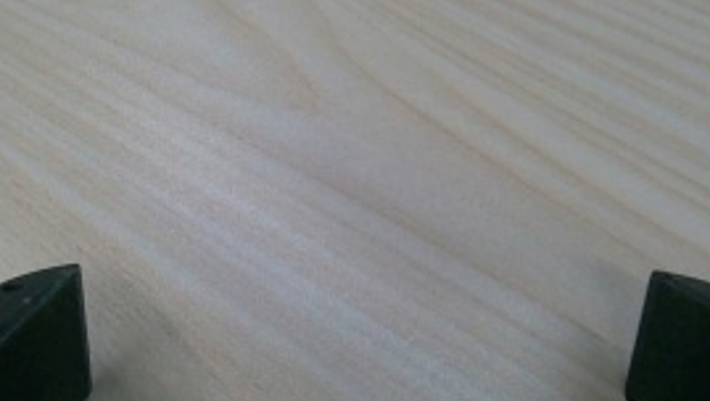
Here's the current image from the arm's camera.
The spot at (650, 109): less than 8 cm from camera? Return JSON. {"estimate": false}
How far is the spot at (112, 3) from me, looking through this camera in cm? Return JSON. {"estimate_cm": 14.4}
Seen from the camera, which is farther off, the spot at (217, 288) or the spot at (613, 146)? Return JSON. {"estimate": "spot at (613, 146)"}
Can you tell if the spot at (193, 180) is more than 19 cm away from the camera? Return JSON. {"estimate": false}
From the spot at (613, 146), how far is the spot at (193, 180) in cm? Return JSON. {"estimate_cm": 9.0}
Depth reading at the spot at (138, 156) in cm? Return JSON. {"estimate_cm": 12.1}
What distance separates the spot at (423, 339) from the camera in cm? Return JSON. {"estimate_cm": 10.4}
